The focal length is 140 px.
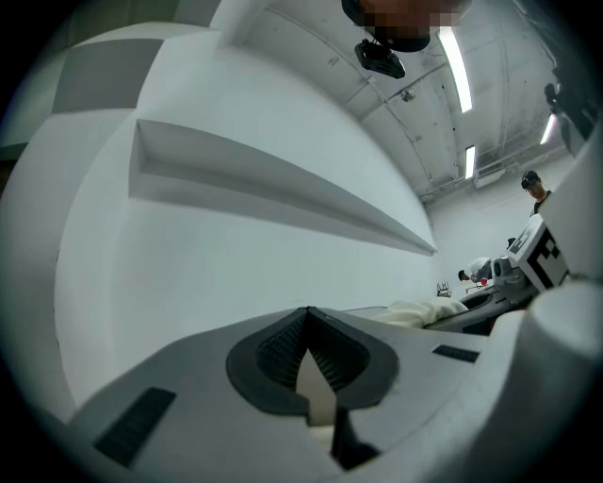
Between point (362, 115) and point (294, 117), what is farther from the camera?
point (362, 115)

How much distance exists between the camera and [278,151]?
0.414 metres

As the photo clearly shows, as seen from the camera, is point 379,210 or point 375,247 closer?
point 379,210

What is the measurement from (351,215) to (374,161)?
73.4cm

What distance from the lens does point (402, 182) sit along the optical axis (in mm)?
1883

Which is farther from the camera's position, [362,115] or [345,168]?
[362,115]

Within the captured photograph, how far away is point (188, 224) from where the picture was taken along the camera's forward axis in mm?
345

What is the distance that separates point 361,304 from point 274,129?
2.936ft

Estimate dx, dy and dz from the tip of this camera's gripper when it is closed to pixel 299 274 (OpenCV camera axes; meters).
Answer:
(-0.024, 0.083, 0.413)

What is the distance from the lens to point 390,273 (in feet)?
3.348

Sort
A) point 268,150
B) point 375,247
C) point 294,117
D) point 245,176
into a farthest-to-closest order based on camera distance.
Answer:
point 375,247 → point 294,117 → point 245,176 → point 268,150

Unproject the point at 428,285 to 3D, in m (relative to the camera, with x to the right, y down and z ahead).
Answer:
(2.225, 0.836, 1.987)

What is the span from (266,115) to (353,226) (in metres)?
0.735

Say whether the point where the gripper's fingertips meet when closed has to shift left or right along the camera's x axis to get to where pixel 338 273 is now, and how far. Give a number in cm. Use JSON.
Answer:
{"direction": "right", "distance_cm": 16.0}

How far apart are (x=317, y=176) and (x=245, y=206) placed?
11.24 inches

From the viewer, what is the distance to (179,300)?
28.1 cm

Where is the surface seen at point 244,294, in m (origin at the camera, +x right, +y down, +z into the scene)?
(-0.175, 0.168, 0.389)

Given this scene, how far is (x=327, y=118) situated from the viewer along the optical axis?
2.673 ft

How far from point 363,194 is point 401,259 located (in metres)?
1.002

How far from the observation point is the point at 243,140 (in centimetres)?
34.4

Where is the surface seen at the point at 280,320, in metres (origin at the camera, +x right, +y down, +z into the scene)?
(-0.016, 0.056, 0.089)

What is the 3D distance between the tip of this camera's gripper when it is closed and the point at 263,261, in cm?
37.4

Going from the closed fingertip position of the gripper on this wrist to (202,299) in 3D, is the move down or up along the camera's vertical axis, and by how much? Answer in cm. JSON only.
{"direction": "down", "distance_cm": 11.0}

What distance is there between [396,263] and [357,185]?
884mm

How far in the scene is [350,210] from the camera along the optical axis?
788 mm

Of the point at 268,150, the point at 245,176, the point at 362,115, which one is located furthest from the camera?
the point at 362,115

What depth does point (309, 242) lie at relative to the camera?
0.599m
